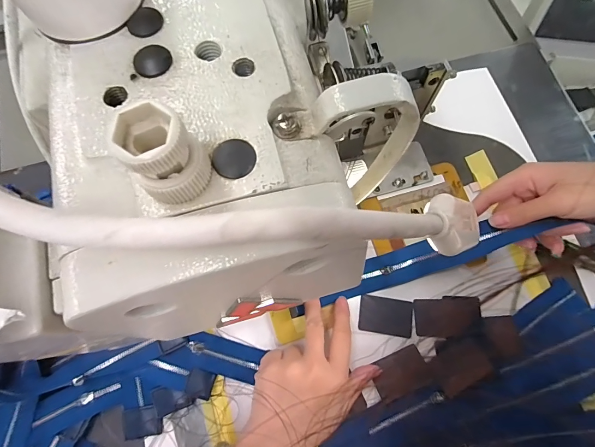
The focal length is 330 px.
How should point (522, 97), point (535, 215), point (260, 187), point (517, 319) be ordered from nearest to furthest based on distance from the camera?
1. point (260, 187)
2. point (535, 215)
3. point (517, 319)
4. point (522, 97)

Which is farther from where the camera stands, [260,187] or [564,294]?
[564,294]

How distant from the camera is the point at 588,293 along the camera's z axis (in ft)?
1.10

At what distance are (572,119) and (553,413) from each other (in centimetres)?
32.6

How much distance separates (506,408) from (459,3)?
19.79 inches

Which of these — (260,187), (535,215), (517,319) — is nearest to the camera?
(260,187)

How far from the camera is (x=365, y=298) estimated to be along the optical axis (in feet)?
1.10

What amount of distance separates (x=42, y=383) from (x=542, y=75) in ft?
2.12

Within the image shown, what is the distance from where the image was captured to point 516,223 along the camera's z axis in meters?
0.30

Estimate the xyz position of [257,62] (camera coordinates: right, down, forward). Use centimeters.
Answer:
(-1.3, -5.2, 10.7)

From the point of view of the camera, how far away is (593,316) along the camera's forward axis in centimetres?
32.8

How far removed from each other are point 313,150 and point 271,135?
0.01m

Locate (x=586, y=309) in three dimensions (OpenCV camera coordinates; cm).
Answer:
(28.5, 8.5, 33.0)

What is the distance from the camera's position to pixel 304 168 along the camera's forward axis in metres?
0.10

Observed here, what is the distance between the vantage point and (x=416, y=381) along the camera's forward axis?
1.010ft

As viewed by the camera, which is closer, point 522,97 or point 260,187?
point 260,187

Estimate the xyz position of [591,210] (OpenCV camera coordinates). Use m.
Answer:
(0.239, -0.011, 0.273)

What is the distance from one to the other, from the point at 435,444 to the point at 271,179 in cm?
31.9

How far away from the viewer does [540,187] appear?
295 mm

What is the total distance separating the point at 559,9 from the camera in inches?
18.91

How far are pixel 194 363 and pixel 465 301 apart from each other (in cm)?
27.1

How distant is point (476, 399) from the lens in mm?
307
